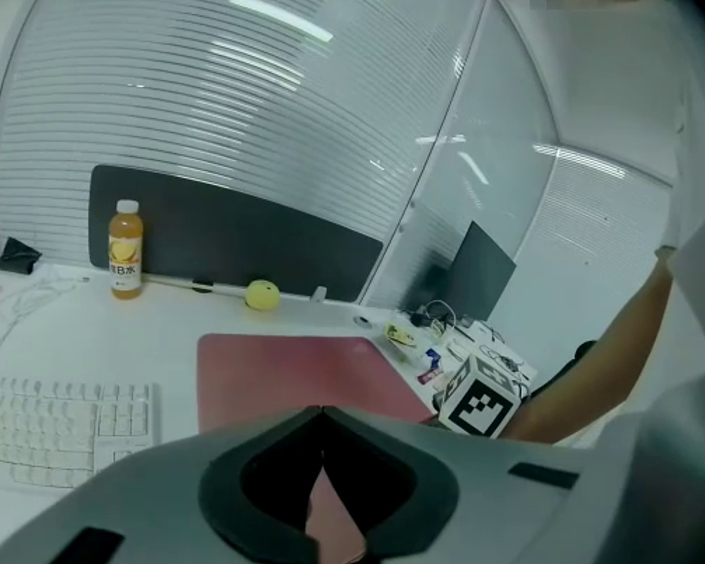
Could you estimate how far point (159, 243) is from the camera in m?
0.361

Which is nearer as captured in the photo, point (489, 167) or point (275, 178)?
point (275, 178)

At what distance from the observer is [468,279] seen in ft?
2.809

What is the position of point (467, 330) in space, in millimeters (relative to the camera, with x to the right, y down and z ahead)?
(685, 272, 1178)

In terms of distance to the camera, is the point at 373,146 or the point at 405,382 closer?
the point at 405,382

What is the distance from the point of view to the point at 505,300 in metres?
1.455

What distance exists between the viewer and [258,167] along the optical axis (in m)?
0.446

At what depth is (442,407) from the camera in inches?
8.15

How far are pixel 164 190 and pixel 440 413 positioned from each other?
60.2 cm

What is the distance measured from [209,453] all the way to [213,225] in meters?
0.493

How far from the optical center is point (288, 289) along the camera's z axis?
602 millimetres

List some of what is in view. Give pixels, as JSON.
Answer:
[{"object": "juice bottle", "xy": [125, 247]}, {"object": "white keyboard", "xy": [25, 420]}]

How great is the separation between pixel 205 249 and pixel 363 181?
470 millimetres

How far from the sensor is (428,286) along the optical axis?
3.180 ft

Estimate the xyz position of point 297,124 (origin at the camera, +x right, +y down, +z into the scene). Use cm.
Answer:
(-11.9, -38.6, 44.5)

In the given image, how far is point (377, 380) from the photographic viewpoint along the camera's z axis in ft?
1.452

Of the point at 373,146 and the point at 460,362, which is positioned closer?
the point at 373,146

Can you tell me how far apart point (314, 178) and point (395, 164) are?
0.274 metres
